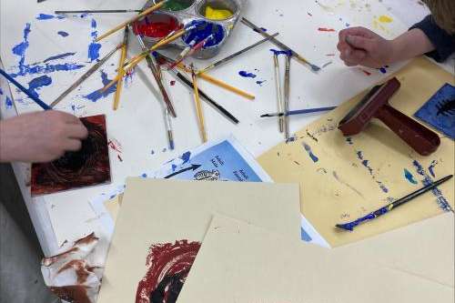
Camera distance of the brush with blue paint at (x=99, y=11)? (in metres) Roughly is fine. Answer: About 1.01 metres
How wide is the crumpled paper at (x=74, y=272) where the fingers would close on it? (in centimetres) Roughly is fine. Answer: About 8 centimetres
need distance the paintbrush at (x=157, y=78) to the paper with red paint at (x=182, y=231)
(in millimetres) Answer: About 252 millimetres
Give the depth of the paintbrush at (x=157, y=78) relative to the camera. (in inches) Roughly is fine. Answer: About 37 inches
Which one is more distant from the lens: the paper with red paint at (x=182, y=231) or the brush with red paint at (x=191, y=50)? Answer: The brush with red paint
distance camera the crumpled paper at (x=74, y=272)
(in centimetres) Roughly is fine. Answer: About 76 centimetres
